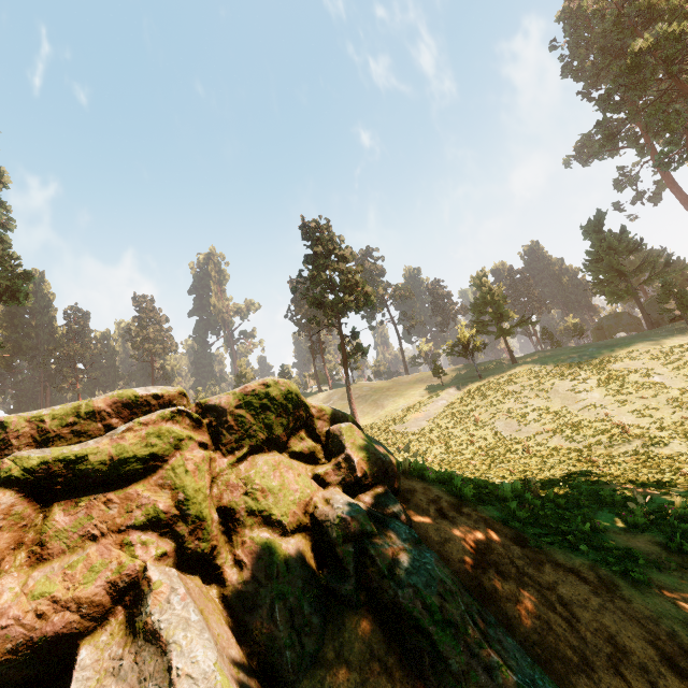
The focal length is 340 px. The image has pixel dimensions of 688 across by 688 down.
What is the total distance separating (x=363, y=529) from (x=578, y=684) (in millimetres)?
3267

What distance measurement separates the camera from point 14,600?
355 cm

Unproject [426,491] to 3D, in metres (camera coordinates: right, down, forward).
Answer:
(1.90, 3.41, 7.93)

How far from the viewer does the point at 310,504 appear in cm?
553

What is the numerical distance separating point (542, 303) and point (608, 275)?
33.0m

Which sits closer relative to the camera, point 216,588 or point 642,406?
point 216,588

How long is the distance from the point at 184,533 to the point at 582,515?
11.2m

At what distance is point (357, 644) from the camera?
4172mm

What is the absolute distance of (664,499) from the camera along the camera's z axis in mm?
11062

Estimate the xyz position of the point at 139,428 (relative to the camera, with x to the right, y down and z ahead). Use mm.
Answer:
(-2811, 1159, 4723)

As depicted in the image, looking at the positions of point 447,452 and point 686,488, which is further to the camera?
point 447,452

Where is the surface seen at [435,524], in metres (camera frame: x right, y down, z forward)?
(1.72, 3.36, 6.43)

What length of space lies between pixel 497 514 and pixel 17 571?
8716 millimetres

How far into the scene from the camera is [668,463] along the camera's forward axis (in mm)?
14992

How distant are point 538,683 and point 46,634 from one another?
17.5ft

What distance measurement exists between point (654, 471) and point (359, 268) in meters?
28.3

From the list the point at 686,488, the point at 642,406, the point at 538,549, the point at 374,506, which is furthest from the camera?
the point at 642,406

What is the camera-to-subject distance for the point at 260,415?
579 centimetres

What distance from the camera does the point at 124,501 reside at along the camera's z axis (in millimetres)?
4355

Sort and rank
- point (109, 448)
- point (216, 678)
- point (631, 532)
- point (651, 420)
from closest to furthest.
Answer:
1. point (216, 678)
2. point (109, 448)
3. point (631, 532)
4. point (651, 420)

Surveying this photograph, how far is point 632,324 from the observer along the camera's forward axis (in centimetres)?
5222

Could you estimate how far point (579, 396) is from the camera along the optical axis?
25.3 meters

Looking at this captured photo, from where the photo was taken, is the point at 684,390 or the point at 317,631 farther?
the point at 684,390
